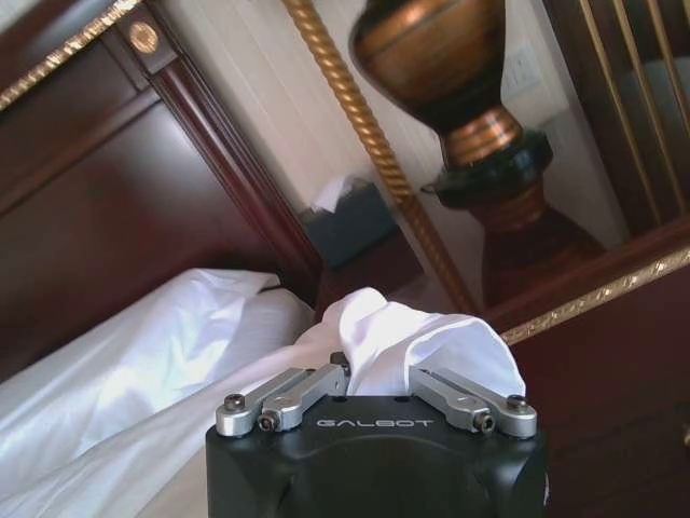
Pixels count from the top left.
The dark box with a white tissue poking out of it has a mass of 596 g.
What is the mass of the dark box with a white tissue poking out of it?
The box has a mass of 596 g.

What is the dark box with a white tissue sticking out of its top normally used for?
It is used to hold and dispense tissues.

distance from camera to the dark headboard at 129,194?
0.818m

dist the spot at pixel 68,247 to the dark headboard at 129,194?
0.185m

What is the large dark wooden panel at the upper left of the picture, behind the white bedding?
It is the headboard of a bed.

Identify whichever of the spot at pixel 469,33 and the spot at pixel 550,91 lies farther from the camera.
the spot at pixel 550,91

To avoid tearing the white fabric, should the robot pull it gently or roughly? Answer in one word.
Gently

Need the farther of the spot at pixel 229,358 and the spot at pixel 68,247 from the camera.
the spot at pixel 68,247

